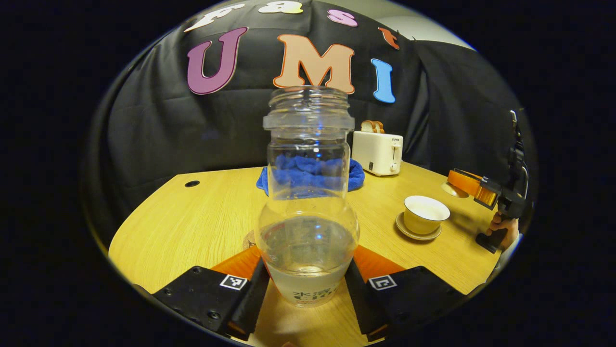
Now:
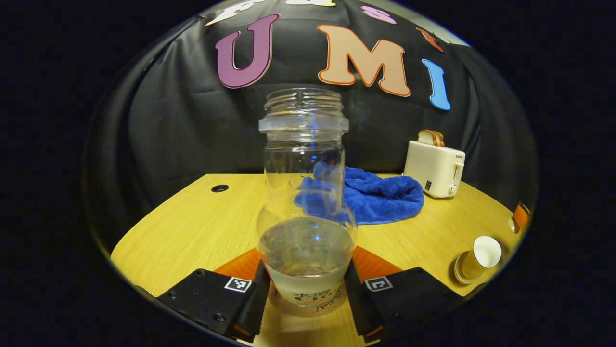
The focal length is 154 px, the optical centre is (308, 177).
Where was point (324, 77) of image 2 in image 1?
[278, 82]
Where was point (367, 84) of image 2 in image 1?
[315, 85]
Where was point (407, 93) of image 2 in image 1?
[351, 91]
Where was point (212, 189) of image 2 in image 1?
[186, 185]
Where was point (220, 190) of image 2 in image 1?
[193, 185]
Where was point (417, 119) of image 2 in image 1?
[361, 112]
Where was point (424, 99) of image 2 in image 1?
[368, 95]
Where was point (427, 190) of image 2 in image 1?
[370, 169]
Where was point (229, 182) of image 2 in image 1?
[200, 178]
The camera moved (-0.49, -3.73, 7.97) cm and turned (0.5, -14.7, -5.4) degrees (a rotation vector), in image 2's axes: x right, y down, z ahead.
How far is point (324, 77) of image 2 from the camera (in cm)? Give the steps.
Match in image 1: (278, 82)
Lens distortion: too large to triangulate
Depth by eye ~ 35.0 cm
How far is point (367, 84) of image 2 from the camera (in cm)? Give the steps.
Match in image 1: (315, 85)
Lens distortion: too large to triangulate
Depth by eye ~ 36.4 cm
